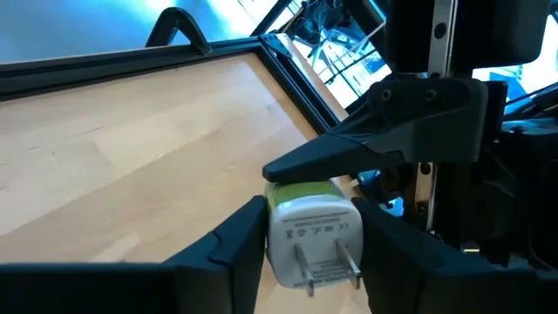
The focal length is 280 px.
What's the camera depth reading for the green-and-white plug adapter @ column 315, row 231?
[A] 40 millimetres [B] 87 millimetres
[B]
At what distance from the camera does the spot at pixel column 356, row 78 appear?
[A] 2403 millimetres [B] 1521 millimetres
[A]
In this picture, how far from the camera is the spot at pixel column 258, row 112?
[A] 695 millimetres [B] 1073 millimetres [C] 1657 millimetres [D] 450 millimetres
[D]
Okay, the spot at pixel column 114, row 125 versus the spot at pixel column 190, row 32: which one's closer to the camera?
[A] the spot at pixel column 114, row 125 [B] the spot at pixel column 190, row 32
[A]
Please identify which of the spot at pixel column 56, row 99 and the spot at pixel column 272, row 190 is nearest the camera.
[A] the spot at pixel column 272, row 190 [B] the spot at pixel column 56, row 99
[A]
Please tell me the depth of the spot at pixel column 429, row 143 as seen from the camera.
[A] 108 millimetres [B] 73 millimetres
[A]
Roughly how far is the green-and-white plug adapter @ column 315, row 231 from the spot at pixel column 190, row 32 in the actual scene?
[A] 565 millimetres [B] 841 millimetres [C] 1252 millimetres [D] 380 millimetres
[D]
